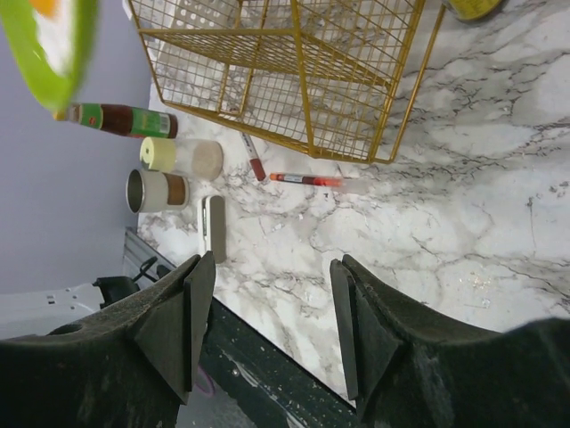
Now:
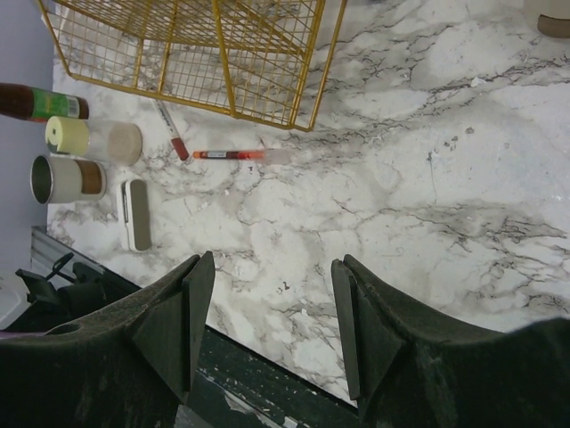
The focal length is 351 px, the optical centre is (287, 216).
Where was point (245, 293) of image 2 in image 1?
[313, 320]
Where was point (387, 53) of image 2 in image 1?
[485, 82]
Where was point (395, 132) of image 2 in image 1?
[489, 171]
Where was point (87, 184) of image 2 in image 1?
[173, 195]
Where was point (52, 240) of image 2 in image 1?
[141, 241]
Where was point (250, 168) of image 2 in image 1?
[326, 194]
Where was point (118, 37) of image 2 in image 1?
[207, 63]
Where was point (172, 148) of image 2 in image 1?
[250, 168]
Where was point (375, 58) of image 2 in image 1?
[469, 88]
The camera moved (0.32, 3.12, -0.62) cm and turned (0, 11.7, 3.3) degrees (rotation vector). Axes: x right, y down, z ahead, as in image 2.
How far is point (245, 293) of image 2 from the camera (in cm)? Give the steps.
In image 1: (313, 320)
Lens distortion: small
Without the rotation = (313, 320) rotated by (0, -11.7, -3.3) degrees = (247, 321)
Shift in y = 321 − 293 = 28 px
Pixels from centre = 321 − 216 = 105 px
Depth = (focal length × move down − pixels from centre × move ahead) ÷ shift = (351 × 3.12 − 105 × (-0.62)) ÷ 28 = (1095.12 − (-65.1)) ÷ 28 = 1160.22 ÷ 28 = 41.4 cm
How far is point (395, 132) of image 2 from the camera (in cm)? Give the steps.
In image 1: (489, 171)
Lens distortion: small
Without the rotation = (489, 171) rotated by (0, -11.7, -3.3) degrees = (400, 166)
Shift in y = 166 − 132 = 34 px
Pixels from centre = 166 − 216 = -50 px
Depth = (focal length × move down − pixels from centre × move ahead) ÷ shift = (351 × 3.12 − (-50) × (-0.62)) ÷ 34 = (1095.12 − 31) ÷ 34 = 1064.12 ÷ 34 = 31.3 cm
